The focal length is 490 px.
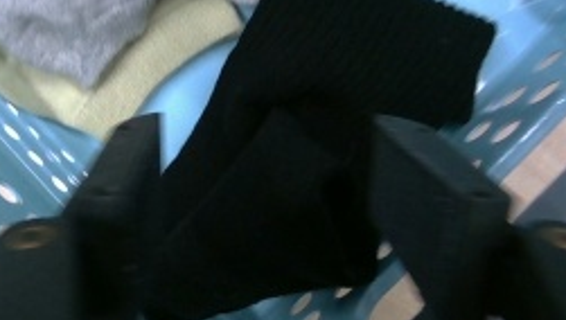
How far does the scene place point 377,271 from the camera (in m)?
0.13

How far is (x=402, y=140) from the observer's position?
0.285 ft

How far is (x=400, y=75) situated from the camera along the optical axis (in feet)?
0.50

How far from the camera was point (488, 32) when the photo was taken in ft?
0.52

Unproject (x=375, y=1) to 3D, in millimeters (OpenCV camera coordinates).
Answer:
(28, -49, 151)

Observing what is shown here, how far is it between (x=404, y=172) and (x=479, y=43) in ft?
0.30

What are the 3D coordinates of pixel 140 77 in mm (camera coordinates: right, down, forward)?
(-49, -28, 164)

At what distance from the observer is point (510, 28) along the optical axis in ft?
0.58

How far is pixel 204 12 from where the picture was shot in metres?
0.16

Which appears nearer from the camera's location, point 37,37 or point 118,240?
point 118,240

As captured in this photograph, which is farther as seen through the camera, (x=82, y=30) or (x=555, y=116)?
(x=82, y=30)

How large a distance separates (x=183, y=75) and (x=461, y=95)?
0.09 m

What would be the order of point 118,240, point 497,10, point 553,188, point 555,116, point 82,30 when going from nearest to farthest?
point 118,240 → point 553,188 → point 555,116 → point 82,30 → point 497,10

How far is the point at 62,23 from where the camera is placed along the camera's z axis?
5.75 inches

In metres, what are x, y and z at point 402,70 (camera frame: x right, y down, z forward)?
(0.036, -0.028, 0.154)

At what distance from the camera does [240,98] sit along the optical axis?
5.82 inches

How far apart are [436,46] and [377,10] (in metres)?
0.02

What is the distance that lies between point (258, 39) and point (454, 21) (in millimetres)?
61

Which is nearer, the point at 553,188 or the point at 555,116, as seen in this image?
the point at 553,188

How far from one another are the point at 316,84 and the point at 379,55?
0.02 meters

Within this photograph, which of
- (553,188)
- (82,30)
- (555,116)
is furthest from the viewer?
(82,30)

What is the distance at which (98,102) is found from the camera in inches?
6.45

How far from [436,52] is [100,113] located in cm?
11.2
